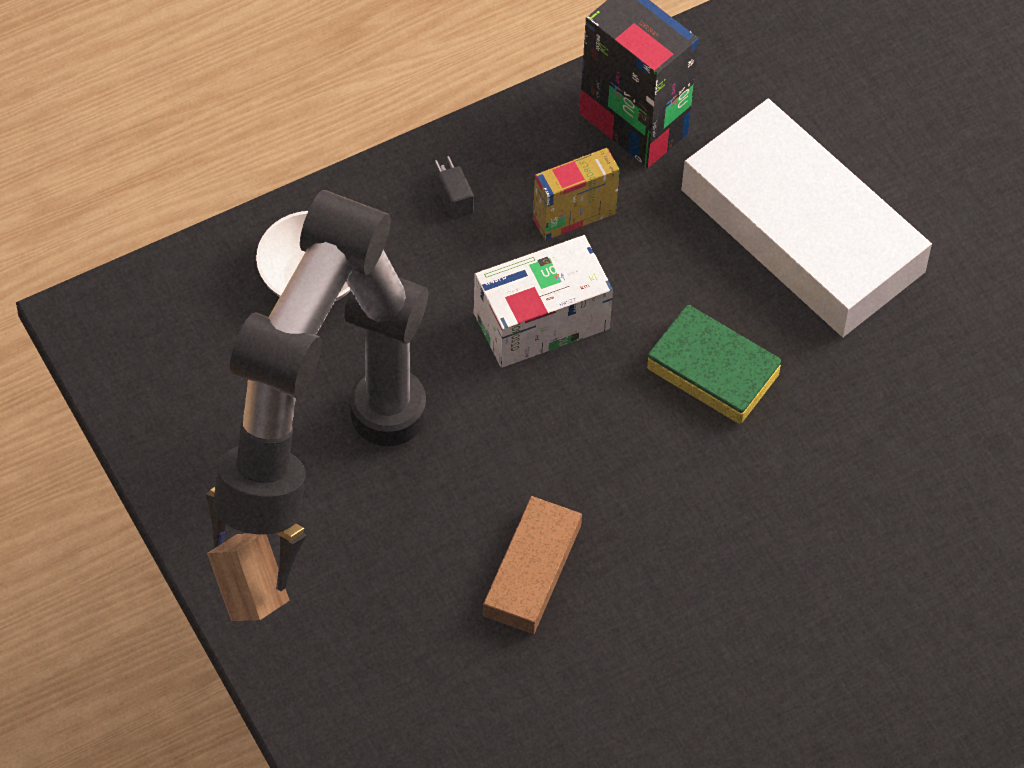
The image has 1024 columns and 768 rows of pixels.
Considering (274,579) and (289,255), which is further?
(289,255)

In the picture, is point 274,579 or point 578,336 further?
point 578,336

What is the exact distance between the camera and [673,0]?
15.382 ft

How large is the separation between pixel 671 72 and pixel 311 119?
1.31 m

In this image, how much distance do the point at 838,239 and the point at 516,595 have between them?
18.84 inches

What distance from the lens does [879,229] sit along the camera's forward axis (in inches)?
132.22

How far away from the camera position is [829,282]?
3327 millimetres

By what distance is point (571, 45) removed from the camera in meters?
4.65

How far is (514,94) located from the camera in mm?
3492

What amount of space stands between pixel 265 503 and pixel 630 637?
0.43 m

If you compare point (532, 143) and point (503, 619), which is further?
point (532, 143)

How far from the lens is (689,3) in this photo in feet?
15.38

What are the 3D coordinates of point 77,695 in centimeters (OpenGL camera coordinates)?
(-51.0, -36.6, -415.3)

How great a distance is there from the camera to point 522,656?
125.14 inches

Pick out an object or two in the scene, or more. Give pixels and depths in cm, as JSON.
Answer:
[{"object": "block", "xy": [247, 576], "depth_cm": 298.7}]

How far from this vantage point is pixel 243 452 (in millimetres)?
2923

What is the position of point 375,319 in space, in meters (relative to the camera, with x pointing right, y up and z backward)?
(-0.120, 0.057, -3.107)

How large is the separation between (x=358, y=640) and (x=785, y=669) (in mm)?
385
